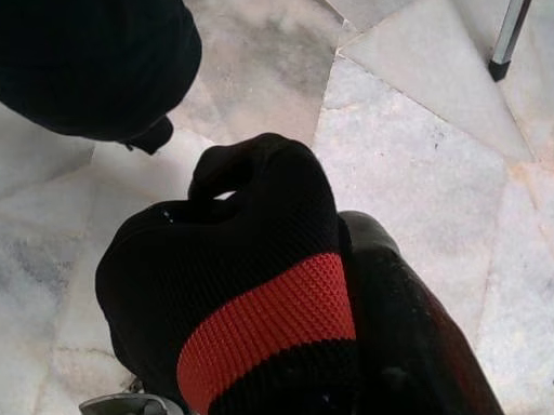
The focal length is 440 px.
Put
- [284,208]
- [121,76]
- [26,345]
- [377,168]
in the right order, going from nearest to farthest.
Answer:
[284,208]
[121,76]
[26,345]
[377,168]

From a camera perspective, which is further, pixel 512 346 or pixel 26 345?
pixel 512 346

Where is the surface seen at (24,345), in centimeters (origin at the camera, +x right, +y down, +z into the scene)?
(-32.3, 17.7, 53.6)

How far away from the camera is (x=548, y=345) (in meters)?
0.69

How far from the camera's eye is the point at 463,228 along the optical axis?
0.69 meters

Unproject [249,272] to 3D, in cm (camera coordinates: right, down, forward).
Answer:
(-0.4, 0.9, 6.2)

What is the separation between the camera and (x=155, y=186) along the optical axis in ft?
1.95

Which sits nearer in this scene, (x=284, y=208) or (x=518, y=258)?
(x=284, y=208)

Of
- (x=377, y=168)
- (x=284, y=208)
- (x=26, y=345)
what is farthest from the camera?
(x=377, y=168)

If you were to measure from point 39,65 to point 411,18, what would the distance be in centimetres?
68.9

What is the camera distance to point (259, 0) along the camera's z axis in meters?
0.66

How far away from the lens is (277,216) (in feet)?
0.22

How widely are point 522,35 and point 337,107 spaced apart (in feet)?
1.18

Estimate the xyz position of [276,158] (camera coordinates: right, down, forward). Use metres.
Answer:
(0.000, -0.010, 0.086)

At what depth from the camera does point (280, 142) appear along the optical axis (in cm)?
9.4

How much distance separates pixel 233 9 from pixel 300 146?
2.067ft

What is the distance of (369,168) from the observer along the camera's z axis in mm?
665

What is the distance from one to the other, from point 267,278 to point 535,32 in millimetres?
878

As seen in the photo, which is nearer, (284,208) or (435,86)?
(284,208)

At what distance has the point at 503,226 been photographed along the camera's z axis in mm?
702

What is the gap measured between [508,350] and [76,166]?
69.1 centimetres

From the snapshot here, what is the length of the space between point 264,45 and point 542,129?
0.48m

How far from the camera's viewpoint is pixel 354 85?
675mm
